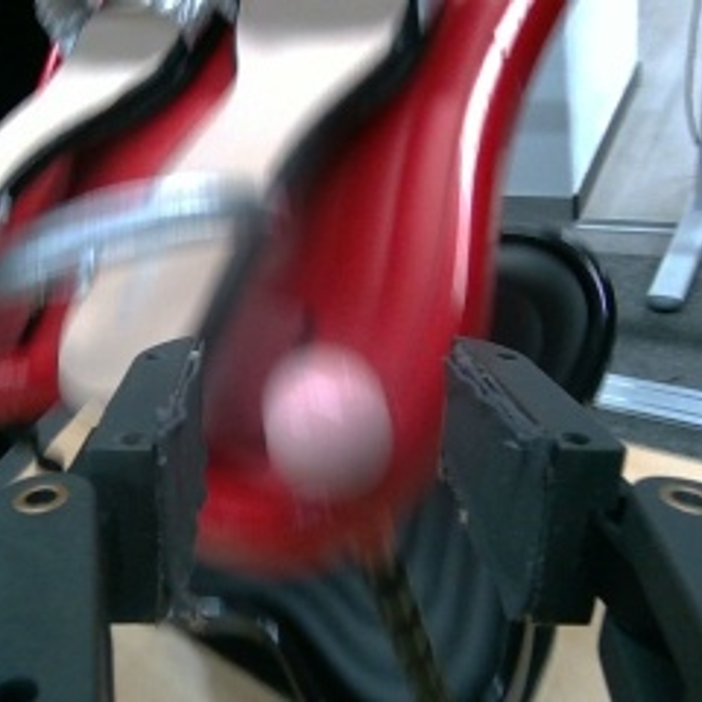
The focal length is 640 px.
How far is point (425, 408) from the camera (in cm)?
16.7
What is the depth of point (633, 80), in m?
2.09
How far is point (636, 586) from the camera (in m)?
0.07
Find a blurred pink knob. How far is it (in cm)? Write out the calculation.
Position in the image: (326, 419)
Endpoints: (264, 422), (390, 422)
Apparent span = 390 - 264 = 126 px
True span ≈ 3.2 cm
Distance = focal length * true span / apparent span = 640 * 3.2 / 126 = 16.3 cm
